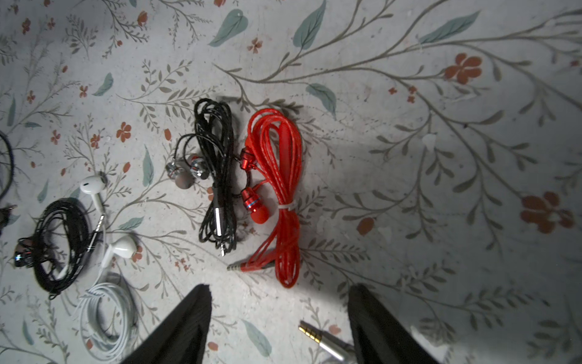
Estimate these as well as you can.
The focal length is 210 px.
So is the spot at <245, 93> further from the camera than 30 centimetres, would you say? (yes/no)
no

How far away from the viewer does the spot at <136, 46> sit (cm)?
17.4 centimetres

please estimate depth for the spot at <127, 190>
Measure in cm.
17.1 centimetres

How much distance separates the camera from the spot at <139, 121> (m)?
0.171 metres

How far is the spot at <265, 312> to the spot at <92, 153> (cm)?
20.4 centimetres

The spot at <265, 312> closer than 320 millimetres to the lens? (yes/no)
yes

